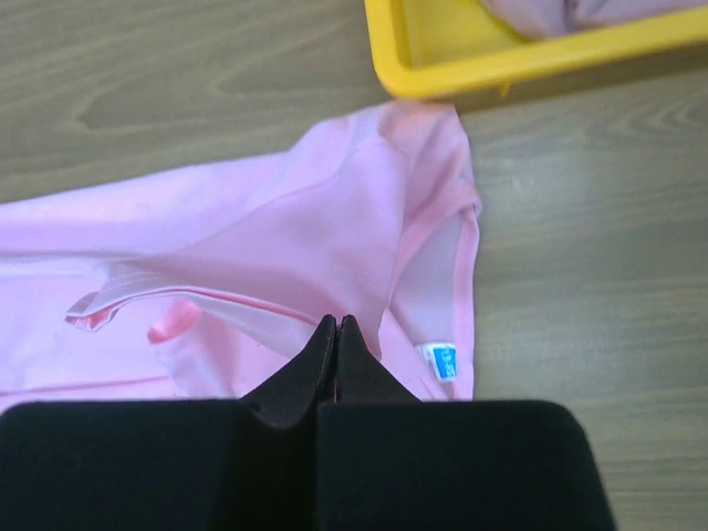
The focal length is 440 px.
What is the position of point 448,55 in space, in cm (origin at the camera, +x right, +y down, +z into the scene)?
(5.3, -12.3, 25.0)

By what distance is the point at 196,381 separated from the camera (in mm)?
298

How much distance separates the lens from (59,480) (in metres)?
0.031

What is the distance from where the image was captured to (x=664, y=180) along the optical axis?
0.240 meters

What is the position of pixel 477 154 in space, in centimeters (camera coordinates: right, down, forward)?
(7.1, -6.7, 25.6)

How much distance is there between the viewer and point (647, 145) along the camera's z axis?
0.239m

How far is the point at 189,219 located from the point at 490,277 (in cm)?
20.1

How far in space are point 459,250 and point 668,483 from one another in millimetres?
191

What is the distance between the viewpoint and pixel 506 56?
0.624 ft

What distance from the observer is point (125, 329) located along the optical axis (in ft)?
1.034

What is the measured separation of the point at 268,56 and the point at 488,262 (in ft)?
0.614

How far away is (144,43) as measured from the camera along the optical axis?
11.17 inches

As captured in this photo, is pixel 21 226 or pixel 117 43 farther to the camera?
pixel 21 226

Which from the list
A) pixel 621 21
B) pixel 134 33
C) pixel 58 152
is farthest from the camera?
pixel 58 152

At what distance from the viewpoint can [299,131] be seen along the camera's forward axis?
0.273m

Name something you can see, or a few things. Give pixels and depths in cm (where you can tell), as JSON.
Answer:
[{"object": "pink cloth", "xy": [276, 248]}, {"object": "blue label", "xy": [443, 361], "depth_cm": 27.3}]

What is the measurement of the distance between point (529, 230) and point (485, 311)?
0.181ft

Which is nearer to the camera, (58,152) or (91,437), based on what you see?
(91,437)
